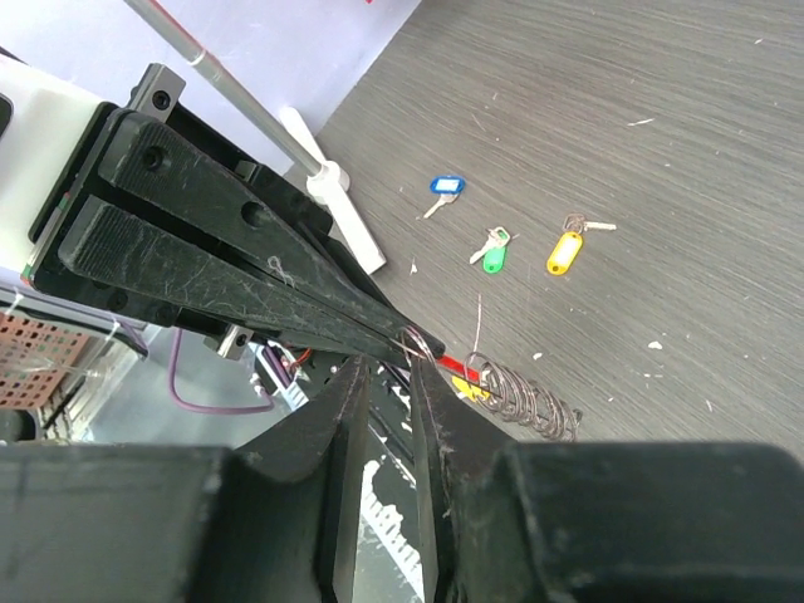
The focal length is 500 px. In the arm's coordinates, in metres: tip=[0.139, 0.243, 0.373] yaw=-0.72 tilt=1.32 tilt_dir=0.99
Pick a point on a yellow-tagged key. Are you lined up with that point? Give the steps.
Yellow-tagged key: at (570, 241)
Where the gripper would land, going straight down: (594, 468)
Error right in the picture ~ 0.013 m (as if seen from straight overhead; perspective puts the point's pixel left of the landing spot)
Error up in the picture ~ 0.222 m
Picture right, in the arm's axes = (cos(yaw), sin(yaw)) = (cos(-0.72), sin(-0.72)) = (0.752, -0.659)
Picture up, in the arm's axes = (-sin(yaw), cos(yaw)) = (0.659, 0.752)
Move = error right * picture right + error up * picture up = 0.013 * (0.752, -0.659) + 0.222 * (0.659, 0.752) = (0.156, 0.158) m
New position = tip + move = (0.139, 0.243) + (0.156, 0.158) = (0.295, 0.401) m
Distance to move = sqrt(0.156**2 + 0.158**2) = 0.222 m
Lined up (within 0.02 m)? 0.222 >= 0.02, so no
